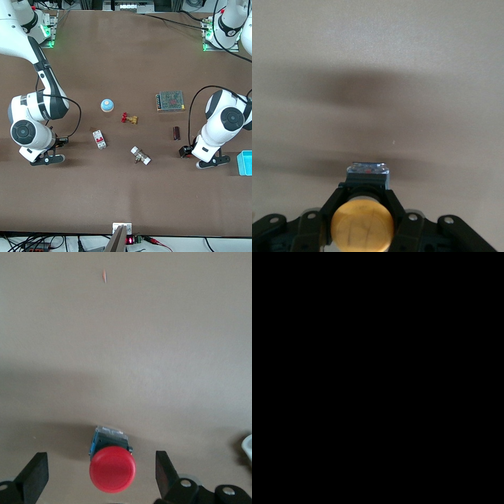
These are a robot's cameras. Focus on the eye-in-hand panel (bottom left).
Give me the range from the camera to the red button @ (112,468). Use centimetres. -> 16.3
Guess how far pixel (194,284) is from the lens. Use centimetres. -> 24.5
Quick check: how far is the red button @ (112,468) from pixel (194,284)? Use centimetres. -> 21.7
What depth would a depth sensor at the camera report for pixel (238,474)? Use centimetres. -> 26.5
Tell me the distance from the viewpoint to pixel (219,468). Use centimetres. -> 26.1
